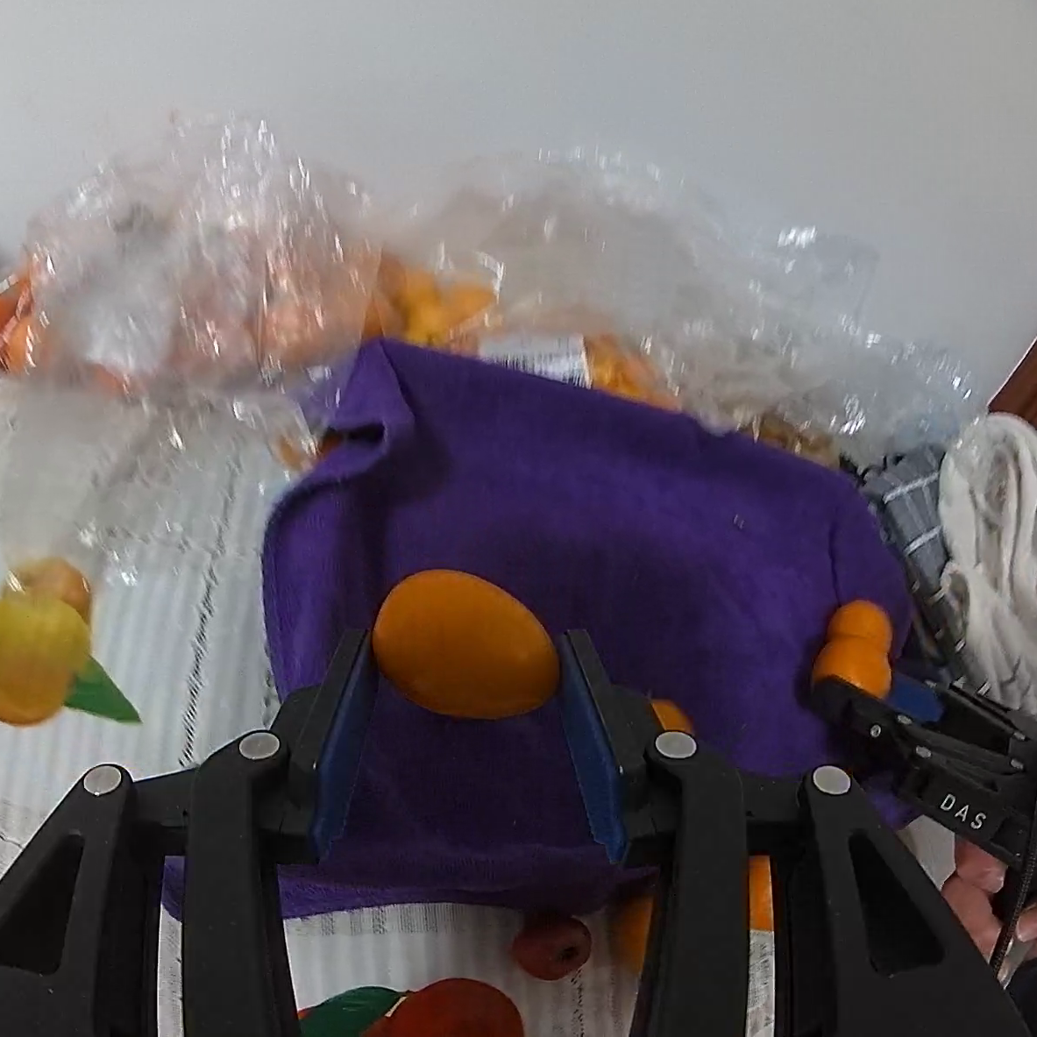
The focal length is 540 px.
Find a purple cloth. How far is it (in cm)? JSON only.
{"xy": [705, 556], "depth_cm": 25.7}
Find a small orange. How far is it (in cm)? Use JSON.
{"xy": [851, 658], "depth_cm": 19.9}
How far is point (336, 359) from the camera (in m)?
0.212
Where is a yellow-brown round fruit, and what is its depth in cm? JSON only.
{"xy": [24, 647], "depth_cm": 13.6}
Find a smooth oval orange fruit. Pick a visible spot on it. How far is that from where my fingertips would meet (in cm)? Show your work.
Where the fingertips would meet: at (465, 645), depth ≈ 13.1 cm
Smooth oval orange fruit: at (457, 642), depth ≈ 10.6 cm
Forward = object depth − fingertip depth = 10.6 − 13.1 = -2.5 cm
Right of the fingertips ≈ -0.2 cm
Down from the fingertips ≈ -0.7 cm
Distance = √(forward² + right² + down²) = √((-2.5)² + (-0.2)² + (-0.7)²) = 2.6 cm
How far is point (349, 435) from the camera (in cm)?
18.6
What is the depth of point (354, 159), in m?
0.261
